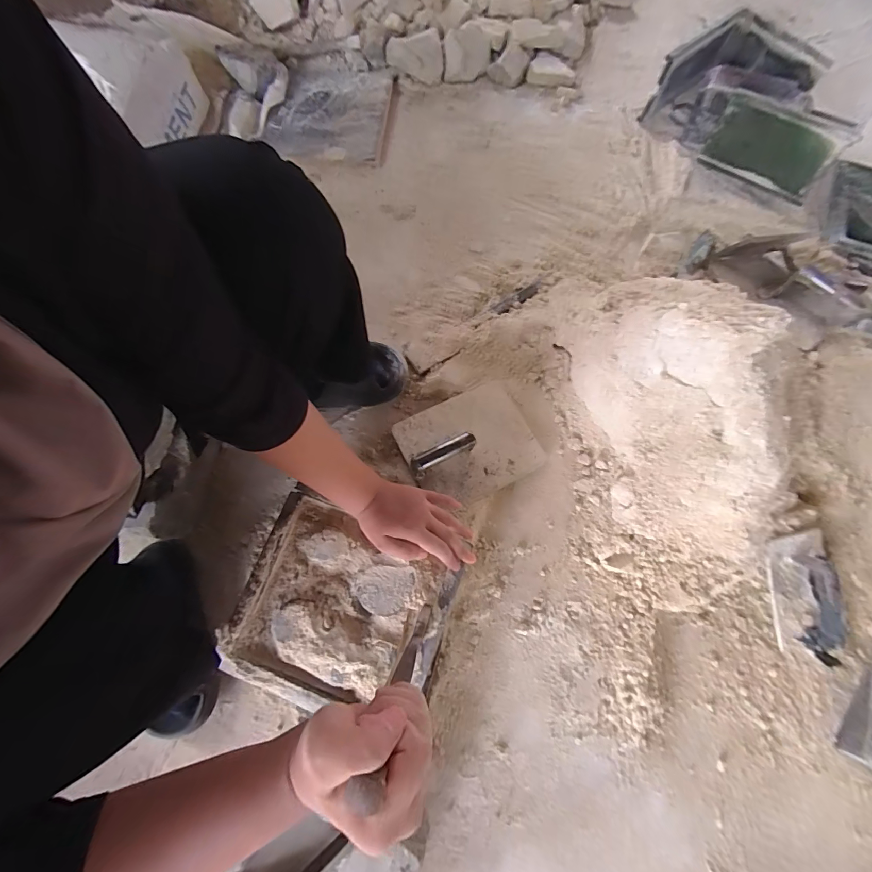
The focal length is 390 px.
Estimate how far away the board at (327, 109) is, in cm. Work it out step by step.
Edge pixels: (268, 116), (389, 116)
Real span ≈ 25.3 cm
Span in pixels = 389 - 268 = 121 px
Depth = focal length × real span / span in pixels = 390 × 25.3 / 121 = 81.5 cm
